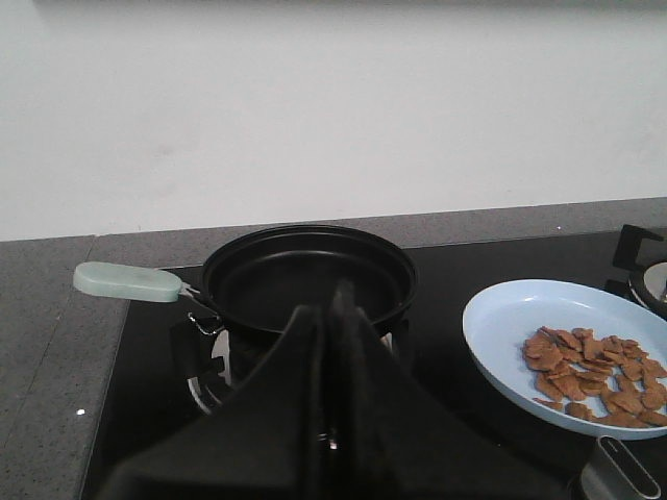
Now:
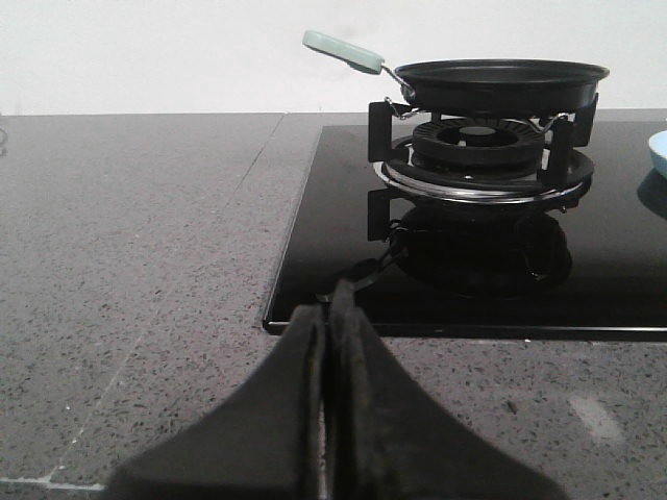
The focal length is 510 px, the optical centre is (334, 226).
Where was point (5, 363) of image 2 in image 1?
out of view
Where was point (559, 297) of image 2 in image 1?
out of view
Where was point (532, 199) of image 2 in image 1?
hidden
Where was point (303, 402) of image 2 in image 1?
on the gripper
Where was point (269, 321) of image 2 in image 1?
out of view
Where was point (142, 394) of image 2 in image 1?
out of view
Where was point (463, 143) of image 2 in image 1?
hidden
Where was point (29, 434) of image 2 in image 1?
out of view
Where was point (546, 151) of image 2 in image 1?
hidden
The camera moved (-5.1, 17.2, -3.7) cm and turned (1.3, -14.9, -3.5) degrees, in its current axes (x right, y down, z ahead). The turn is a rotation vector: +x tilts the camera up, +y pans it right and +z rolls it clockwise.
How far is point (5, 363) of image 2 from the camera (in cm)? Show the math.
In image 1: out of view, so can't triangulate
Estimated depth ≈ 23.6 cm
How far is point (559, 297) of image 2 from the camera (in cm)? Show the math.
In image 1: out of view, so can't triangulate
Estimated depth ≈ 26.8 cm
